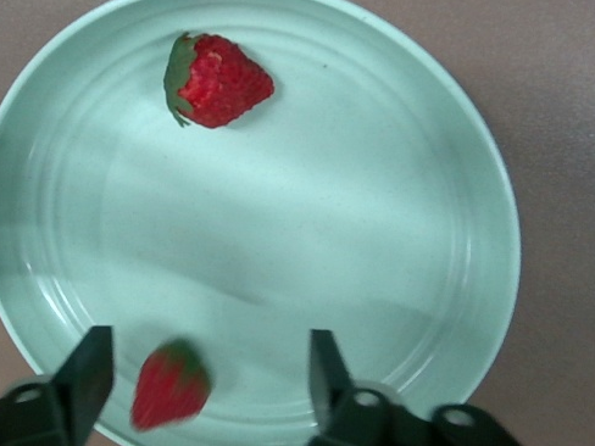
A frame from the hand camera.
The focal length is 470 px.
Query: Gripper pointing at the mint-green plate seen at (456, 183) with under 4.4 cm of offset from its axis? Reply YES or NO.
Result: NO
